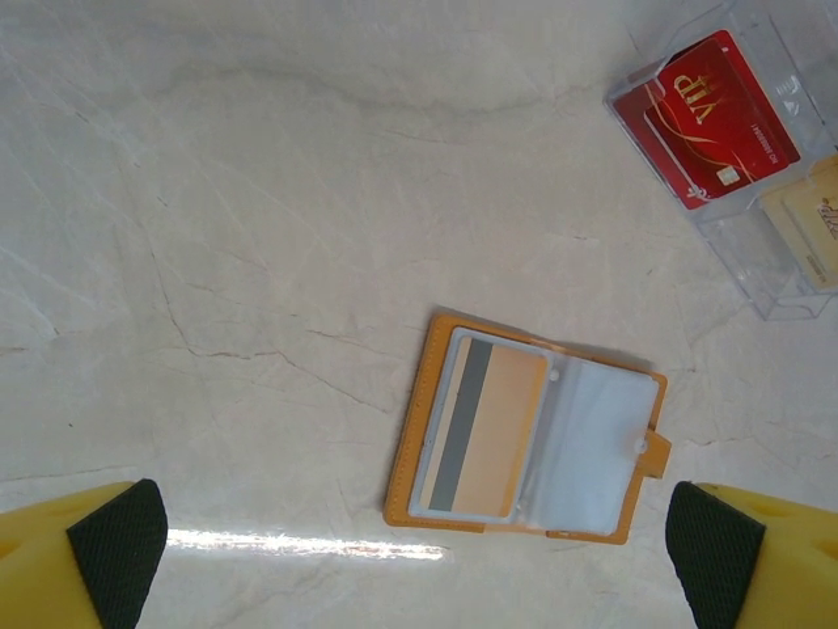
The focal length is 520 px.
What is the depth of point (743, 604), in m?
0.074
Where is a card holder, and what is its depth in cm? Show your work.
Location: (530, 438)
Edge pixels: (513, 531), (560, 346)
Span in the image = √((560 - 513)² + (531 - 346)²) = 191 px
Actual span ≈ 10.2 cm
Depth = focal length · actual span / span in the image = 520 · 10.2 / 191 = 27.8 cm
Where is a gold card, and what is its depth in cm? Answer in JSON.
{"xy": [801, 209], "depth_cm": 29.6}
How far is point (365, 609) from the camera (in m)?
0.250
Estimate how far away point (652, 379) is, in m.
0.293
